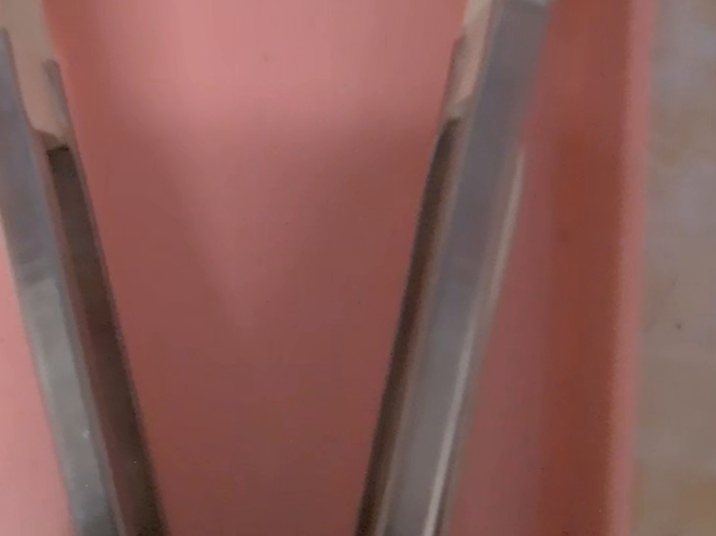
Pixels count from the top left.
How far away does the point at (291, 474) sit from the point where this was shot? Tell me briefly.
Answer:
Roughly 4.1 inches.
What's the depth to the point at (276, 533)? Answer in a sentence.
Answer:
I'd estimate 4.1 inches.
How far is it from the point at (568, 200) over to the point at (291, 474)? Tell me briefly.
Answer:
Roughly 2.2 inches.
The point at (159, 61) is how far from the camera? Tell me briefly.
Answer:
Somewhere near 4.1 inches.
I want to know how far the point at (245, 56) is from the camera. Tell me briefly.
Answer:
Roughly 4.1 inches.
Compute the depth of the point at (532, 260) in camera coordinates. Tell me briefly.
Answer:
Estimated at 4.3 inches.
